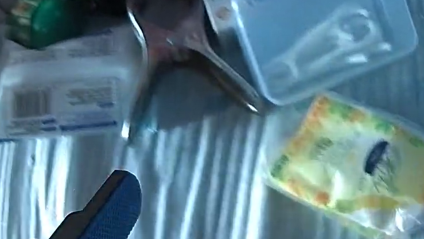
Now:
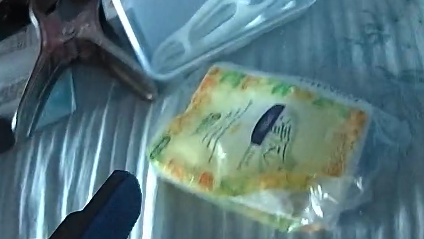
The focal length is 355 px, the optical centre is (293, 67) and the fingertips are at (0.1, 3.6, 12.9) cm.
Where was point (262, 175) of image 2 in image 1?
[368, 198]
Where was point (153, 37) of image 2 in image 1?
[262, 56]
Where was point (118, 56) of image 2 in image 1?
[224, 69]
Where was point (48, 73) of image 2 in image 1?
[152, 75]
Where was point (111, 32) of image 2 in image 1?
[217, 44]
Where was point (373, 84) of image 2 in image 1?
out of view
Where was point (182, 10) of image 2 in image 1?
[289, 35]
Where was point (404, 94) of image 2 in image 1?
out of view
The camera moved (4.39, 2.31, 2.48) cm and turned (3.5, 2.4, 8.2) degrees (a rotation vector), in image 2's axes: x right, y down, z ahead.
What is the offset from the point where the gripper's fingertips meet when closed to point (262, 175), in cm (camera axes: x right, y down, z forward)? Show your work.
Match in image 1: (368, 198)
Lens distortion: too large to triangulate
Depth ≈ 12.0 cm
Right of the camera ≈ -1.1 cm
Down from the camera ≈ 3.8 cm
Offset = (right, down, depth) − fingertips = (-1.1, 3.8, 12.0) − (0.1, 3.6, 12.9) = (-1.2, 0.2, -0.9) cm
Is that point where the fingertips would close? yes
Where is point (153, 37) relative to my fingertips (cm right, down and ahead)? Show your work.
Match in image 1: (262, 56)
Lens distortion: too large to triangulate
Depth ≈ 15.9 cm
Right of the camera ≈ -6.7 cm
Down from the camera ≈ -1.4 cm
Offset = (right, down, depth) − fingertips = (-6.7, -1.4, 15.9) − (0.1, 3.6, 12.9) = (-6.8, -5.0, 3.0) cm
Is that point where the fingertips would close? no
